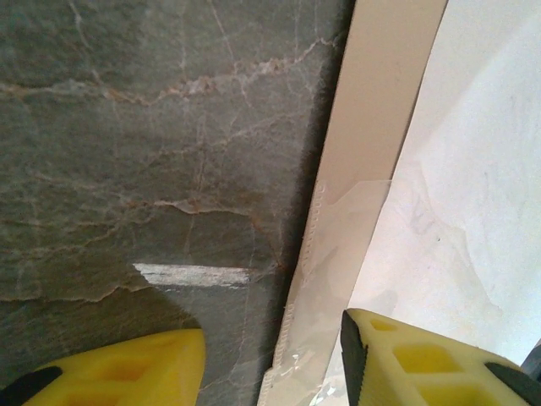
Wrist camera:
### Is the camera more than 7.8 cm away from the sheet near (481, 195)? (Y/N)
Y.

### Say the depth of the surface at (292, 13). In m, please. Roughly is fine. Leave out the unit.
0.07

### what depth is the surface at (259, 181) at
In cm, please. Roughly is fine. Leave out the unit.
8

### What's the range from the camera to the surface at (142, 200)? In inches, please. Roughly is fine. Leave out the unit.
3

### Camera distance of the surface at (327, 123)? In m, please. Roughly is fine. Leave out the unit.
0.08

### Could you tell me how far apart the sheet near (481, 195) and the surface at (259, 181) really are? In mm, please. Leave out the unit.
104

